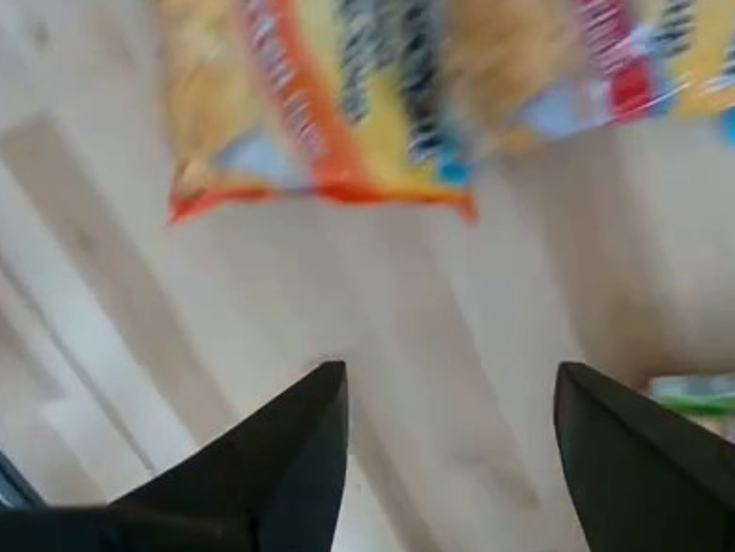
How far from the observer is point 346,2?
0.622ft

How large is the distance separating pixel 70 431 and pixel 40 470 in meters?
0.051

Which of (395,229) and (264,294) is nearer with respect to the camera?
(395,229)

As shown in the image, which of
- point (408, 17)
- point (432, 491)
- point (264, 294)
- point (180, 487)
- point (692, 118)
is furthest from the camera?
point (432, 491)

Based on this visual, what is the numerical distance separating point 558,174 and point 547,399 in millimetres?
115

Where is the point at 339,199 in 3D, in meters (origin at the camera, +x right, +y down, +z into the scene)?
(-0.010, -0.029, 0.232)

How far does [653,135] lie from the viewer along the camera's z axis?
221mm

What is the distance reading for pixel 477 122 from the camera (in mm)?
193

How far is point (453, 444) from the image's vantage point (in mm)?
317

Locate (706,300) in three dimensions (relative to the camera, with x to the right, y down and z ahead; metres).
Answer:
(0.143, 0.010, 0.248)

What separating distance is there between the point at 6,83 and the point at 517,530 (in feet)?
1.115

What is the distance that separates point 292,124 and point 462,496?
0.755ft

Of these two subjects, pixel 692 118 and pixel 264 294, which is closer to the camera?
pixel 692 118

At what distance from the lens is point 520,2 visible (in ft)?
0.566

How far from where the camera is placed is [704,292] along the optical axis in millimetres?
247

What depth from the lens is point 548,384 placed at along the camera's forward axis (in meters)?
0.286

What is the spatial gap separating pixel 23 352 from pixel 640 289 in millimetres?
327

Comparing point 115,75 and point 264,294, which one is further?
point 264,294

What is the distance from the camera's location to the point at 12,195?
0.975ft

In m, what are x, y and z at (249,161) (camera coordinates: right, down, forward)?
(-0.042, -0.041, 0.221)

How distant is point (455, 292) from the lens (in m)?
0.272

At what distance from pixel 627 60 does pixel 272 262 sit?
0.172 meters

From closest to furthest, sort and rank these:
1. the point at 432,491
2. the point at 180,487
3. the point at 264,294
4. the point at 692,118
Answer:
the point at 180,487 → the point at 692,118 → the point at 264,294 → the point at 432,491
